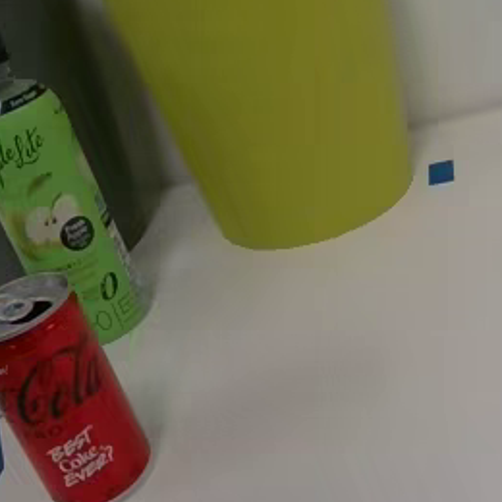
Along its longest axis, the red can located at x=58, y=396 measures 11.2 cm.
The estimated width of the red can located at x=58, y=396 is 5.0 cm.
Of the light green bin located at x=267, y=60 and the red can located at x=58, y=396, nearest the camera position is the red can.
